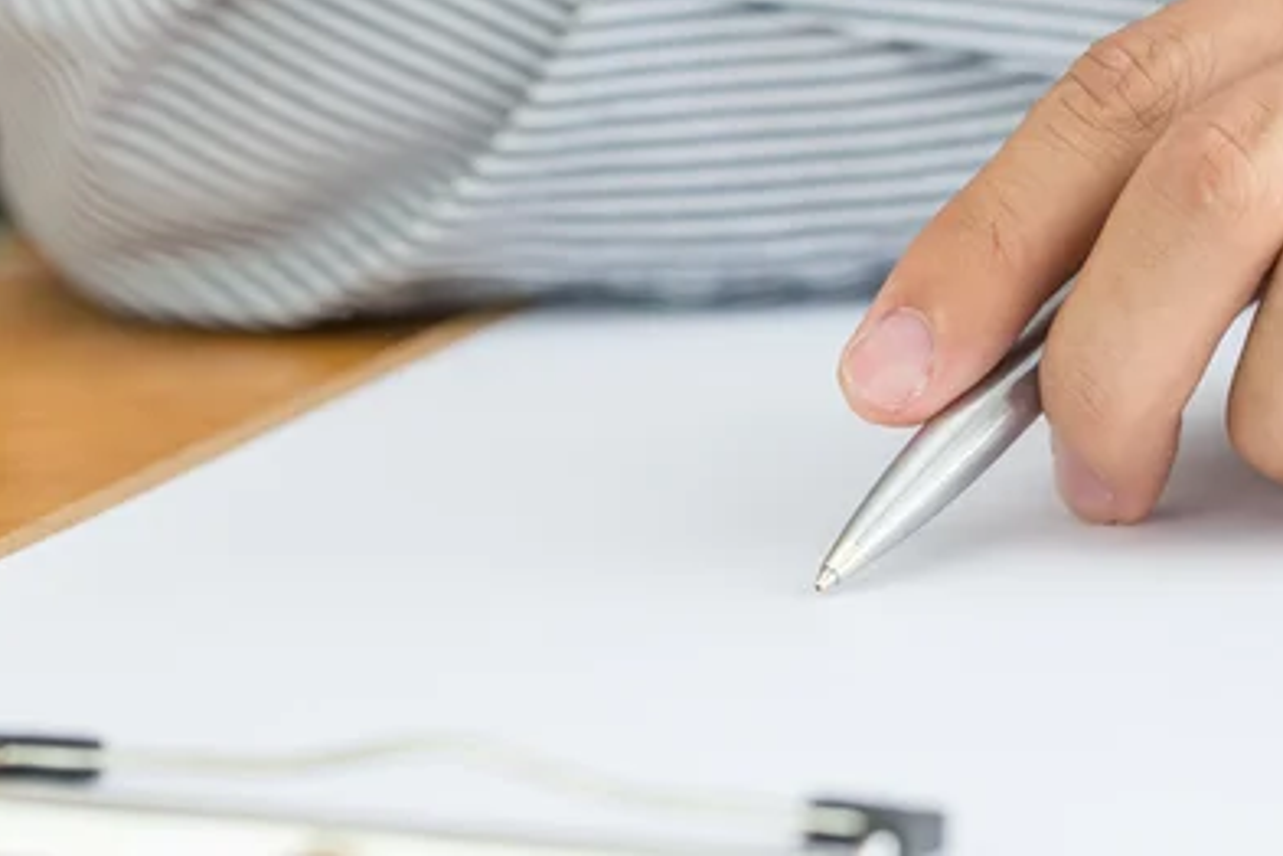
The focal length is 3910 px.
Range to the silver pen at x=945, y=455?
That's 48.4 cm.
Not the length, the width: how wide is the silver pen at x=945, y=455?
Probably around 0.9 cm.
